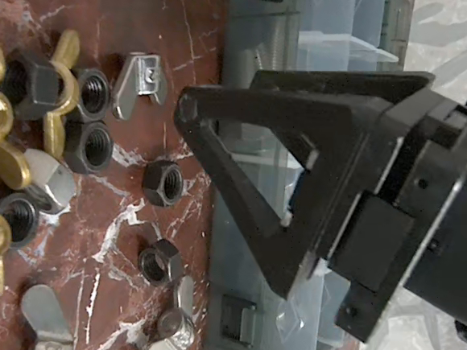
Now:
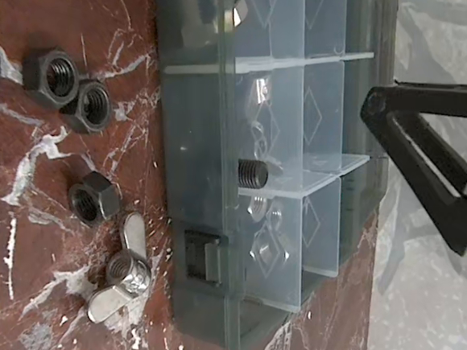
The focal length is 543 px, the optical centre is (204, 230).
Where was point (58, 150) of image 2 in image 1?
[136, 218]
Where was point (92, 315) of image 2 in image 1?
out of view
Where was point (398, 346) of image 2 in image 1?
out of view
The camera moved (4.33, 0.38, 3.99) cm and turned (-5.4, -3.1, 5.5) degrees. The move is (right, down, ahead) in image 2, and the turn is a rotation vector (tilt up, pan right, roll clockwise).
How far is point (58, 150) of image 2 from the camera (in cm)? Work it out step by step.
Same point in image 1: (136, 218)
Lens distortion: small, but non-square pixels can throw off triangulation
Depth ≈ 24.2 cm
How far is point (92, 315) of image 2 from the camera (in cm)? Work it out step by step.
Same point in image 1: out of view, so can't triangulate
Depth ≈ 26.0 cm
